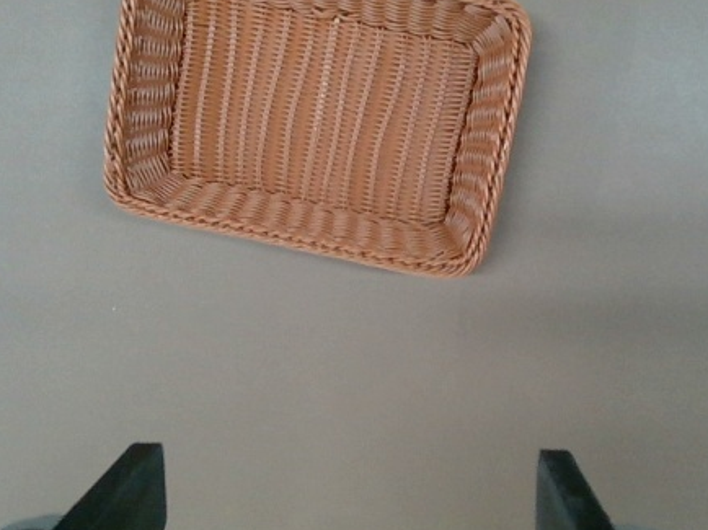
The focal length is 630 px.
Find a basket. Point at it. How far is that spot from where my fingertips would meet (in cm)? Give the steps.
Where the fingertips would meet: at (352, 483), depth ≈ 16.4 cm
Basket: at (315, 103), depth ≈ 59.5 cm
Ahead = object depth - fingertip depth = 59.5 - 16.4 = 43.1 cm
Right of the fingertips ≈ -6.1 cm
Down from the fingertips ≈ -19.5 cm
Total distance = √(ahead² + right² + down²) = √(43.1² + (-6.1)² + (-19.5)²) = 47.7 cm
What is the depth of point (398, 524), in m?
0.662
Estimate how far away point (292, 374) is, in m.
0.638
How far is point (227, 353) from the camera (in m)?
0.636
